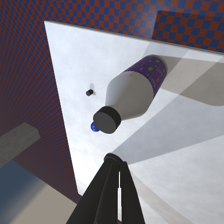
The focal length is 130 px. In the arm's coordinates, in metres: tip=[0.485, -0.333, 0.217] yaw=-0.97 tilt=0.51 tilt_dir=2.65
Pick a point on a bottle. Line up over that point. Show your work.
Bottle: pixel (131, 93)
Going straight down, the gripper lands at: (166, 76)
Error right in the image ≈ -0.020 m
Error up in the image ≈ 0.029 m (measured in the arm's xy plane; from this camera angle, the point appears below the landing spot)
Image right, in the arm's axes = (cos(yaw), sin(yaw)) = (cos(-0.97), sin(-0.97)) = (0.565, -0.825)
Image up, in the arm's axes = (-sin(yaw), cos(yaw)) = (0.825, 0.565)
Move = error right * image right + error up * image up = -0.020 * (0.565, -0.825) + 0.029 * (0.825, 0.565) = (0.013, 0.033) m
Goal = tip + move = (0.485, -0.333) + (0.013, 0.033) = (0.498, -0.300) m
Distance to move = sqrt(0.013^2 + 0.033^2) = 0.035 m
Lined up already (within 0.02 m)? 0.035 >= 0.02, so no
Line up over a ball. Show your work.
Ball: pixel (94, 127)
Going straight down, the gripper lands at: (166, 76)
Error right in the image ≈ -0.196 m
Error up in the image ≈ -0.201 m
Image right, in the arm's axes = (cos(yaw), sin(yaw)) = (cos(-0.97), sin(-0.97)) = (0.565, -0.825)
Image up, in the arm's axes = (-sin(yaw), cos(yaw)) = (0.825, 0.565)
Move = error right * image right + error up * image up = -0.196 * (0.565, -0.825) + (-0.201) * (0.825, 0.565) = (-0.277, 0.048) m
Goal = tip + move = (0.485, -0.333) + (-0.277, 0.048) = (0.208, -0.285) m
Distance to move = sqrt((-0.277)^2 + 0.048^2) = 0.281 m
Lined up already (within 0.02 m)? 0.281 >= 0.02, so no
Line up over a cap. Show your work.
Cap: pixel (89, 92)
Going straight down, the gripper lands at: (166, 76)
Error right in the image ≈ -0.211 m
Error up in the image ≈ -0.080 m
Image right, in the arm's axes = (cos(yaw), sin(yaw)) = (cos(-0.97), sin(-0.97)) = (0.565, -0.825)
Image up, in the arm's axes = (-sin(yaw), cos(yaw)) = (0.825, 0.565)
Move = error right * image right + error up * image up = -0.211 * (0.565, -0.825) + (-0.080) * (0.825, 0.565) = (-0.185, 0.129) m
Goal = tip + move = (0.485, -0.333) + (-0.185, 0.129) = (0.300, -0.204) m
Distance to move = sqrt((-0.185)^2 + 0.129^2) = 0.226 m
Lined up already (within 0.02 m)? 0.226 >= 0.02, so no
